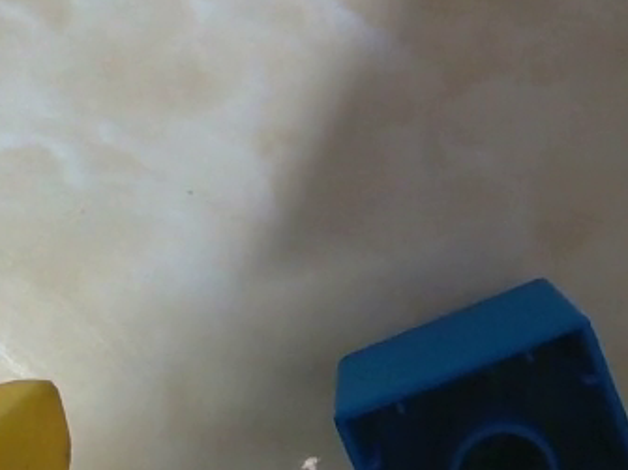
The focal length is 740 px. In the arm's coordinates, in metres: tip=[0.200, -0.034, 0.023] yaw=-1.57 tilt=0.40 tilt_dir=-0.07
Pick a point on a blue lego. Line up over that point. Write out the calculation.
Blue lego: at (484, 427)
Going straight down, the gripper lands at: (359, 422)
Offset right in the picture ≈ 0.014 m
Offset up in the picture ≈ 0.004 m
Picture right, in the arm's axes = (cos(yaw), sin(yaw)) = (cos(-1.57), sin(-1.57)) = (0.001, -1.000)
Picture up, in the arm's axes = (-sin(yaw), cos(yaw)) = (1.000, 0.001)
Move = offset right × picture right + offset up × picture up = 0.014 × (0.001, -1.000) + 0.004 × (1.000, 0.001) = (0.004, -0.014) m
Target = tip + move = (0.200, -0.034) + (0.004, -0.014) = (0.204, -0.048) m
Distance to move = √(0.004² + (-0.014)²) = 0.015 m
Lined up before moving (within 0.02 m)? 0.015 < 0.02, so yes
